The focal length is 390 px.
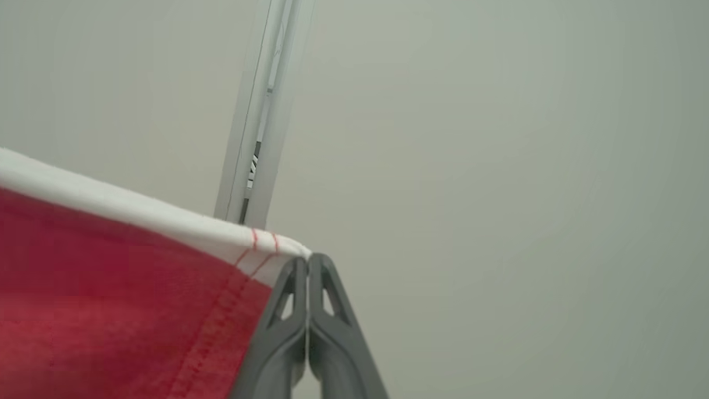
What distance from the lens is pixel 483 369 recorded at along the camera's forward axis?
529mm

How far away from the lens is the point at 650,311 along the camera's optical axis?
1.753 ft

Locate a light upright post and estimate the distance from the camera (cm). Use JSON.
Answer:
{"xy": [272, 78], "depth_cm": 54.7}

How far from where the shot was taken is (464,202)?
1.779 ft

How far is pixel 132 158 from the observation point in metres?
0.54

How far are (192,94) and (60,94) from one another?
0.678 ft

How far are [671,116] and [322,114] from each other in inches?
17.74

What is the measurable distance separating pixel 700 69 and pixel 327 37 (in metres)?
0.48

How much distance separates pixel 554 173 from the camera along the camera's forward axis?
0.54 meters

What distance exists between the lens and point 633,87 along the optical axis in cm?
54.8

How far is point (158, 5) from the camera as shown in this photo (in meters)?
0.54

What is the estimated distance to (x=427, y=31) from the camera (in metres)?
0.55

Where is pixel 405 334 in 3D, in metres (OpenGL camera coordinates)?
(0.069, -0.187, -0.532)

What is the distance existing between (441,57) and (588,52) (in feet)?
0.61

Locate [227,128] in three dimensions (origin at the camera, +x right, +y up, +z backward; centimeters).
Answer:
(-18.3, 10.3, -54.4)
